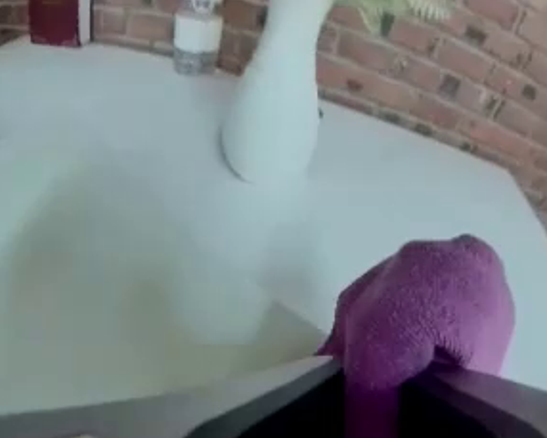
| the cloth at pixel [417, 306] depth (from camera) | 8 cm. |
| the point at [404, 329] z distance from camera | 8 cm. |
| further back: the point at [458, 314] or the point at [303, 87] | The point at [303, 87]. |
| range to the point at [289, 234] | 30 cm. |
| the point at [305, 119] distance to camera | 28 cm. |
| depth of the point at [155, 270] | 25 cm. |
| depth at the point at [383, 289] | 9 cm. |
